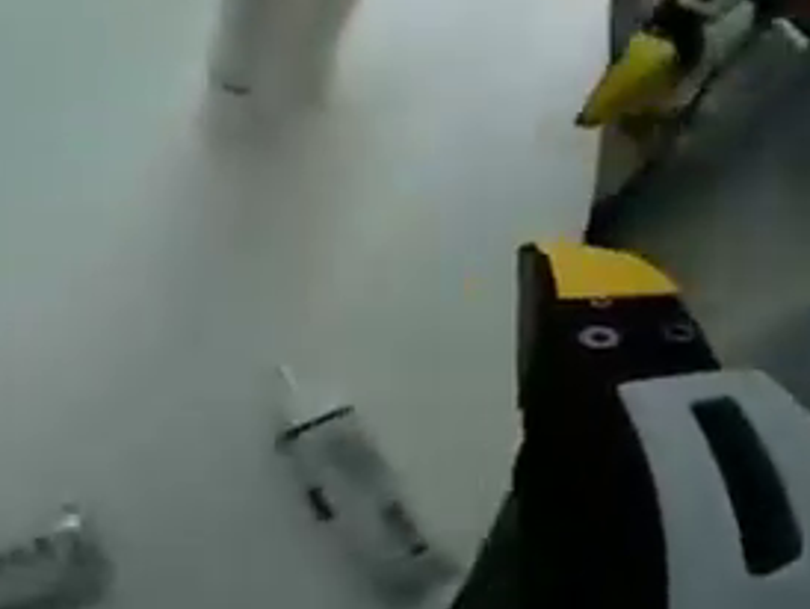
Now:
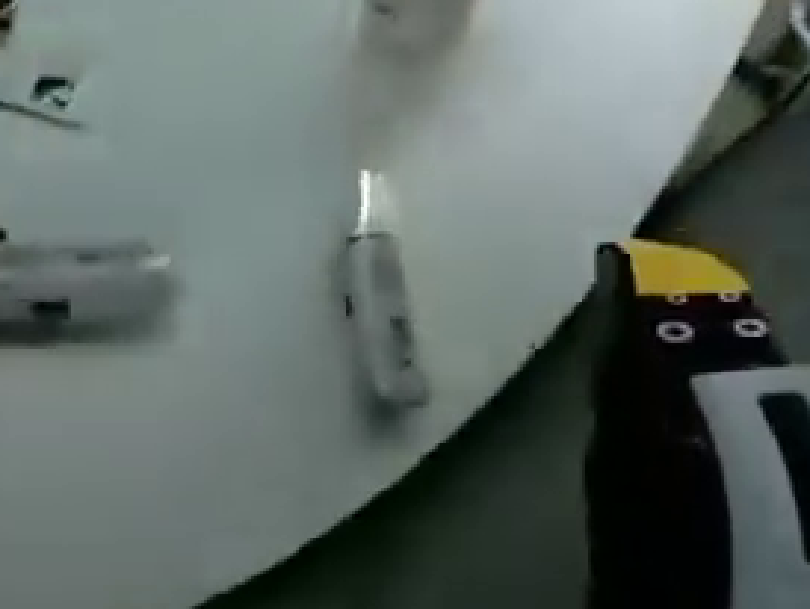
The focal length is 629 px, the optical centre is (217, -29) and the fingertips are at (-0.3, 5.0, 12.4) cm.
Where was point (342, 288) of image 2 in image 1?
[304, 481]
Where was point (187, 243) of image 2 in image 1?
[95, 480]
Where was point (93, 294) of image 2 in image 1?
[7, 588]
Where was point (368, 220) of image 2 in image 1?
[309, 404]
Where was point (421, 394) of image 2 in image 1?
[438, 577]
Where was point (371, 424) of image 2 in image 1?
[383, 606]
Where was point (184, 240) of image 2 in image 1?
[91, 477]
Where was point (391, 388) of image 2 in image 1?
[405, 576]
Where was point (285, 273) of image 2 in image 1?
[220, 472]
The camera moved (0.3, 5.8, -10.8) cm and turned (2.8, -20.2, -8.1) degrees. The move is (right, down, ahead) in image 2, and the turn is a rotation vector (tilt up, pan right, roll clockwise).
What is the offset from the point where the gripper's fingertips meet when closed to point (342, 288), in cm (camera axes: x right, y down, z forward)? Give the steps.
Match in image 1: (304, 481)
Lens distortion: too large to triangulate
Estimated depth ≈ 26.7 cm
Right of the camera ≈ 5.9 cm
Down from the camera ≈ 15.0 cm
From the fingertips = (right, down, depth) − fingertips = (5.9, 15.0, 26.7) − (-0.3, 5.0, 12.4) = (6.2, 10.0, 14.3) cm
Between the fingers? no
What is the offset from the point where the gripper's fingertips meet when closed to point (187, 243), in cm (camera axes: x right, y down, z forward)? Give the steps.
Match in image 1: (95, 480)
Lens distortion: too large to triangulate
Estimated depth ≈ 28.3 cm
Right of the camera ≈ -1.5 cm
Down from the camera ≈ 13.2 cm
From the fingertips = (right, down, depth) − fingertips = (-1.5, 13.2, 28.3) − (-0.3, 5.0, 12.4) = (-1.2, 8.2, 15.9) cm
Between the fingers? no
